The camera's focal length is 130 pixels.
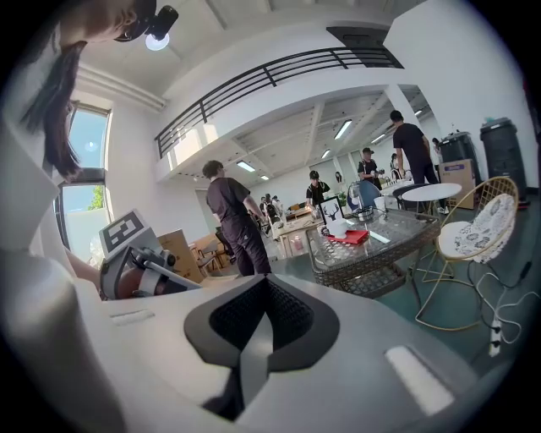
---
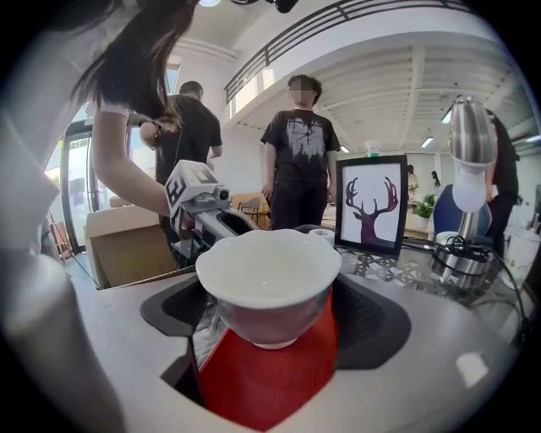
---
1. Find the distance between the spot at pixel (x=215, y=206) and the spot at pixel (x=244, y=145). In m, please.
3.63 m
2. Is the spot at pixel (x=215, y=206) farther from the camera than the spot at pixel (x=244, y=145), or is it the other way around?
the spot at pixel (x=244, y=145)
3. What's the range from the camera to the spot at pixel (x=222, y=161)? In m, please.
2.92 m
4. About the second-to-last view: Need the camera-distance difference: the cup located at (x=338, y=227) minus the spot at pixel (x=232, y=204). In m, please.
-0.60 m
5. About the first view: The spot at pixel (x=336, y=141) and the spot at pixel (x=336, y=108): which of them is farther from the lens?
the spot at pixel (x=336, y=141)
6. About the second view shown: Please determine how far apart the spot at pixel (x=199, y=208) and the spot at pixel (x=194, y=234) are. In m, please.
0.05 m
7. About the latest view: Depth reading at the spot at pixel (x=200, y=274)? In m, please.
0.06 m
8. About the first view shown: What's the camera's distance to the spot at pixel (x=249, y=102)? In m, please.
1.77 m
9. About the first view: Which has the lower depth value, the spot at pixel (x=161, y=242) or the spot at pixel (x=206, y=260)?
the spot at pixel (x=161, y=242)
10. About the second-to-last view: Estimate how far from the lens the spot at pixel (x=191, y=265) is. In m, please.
1.63 m
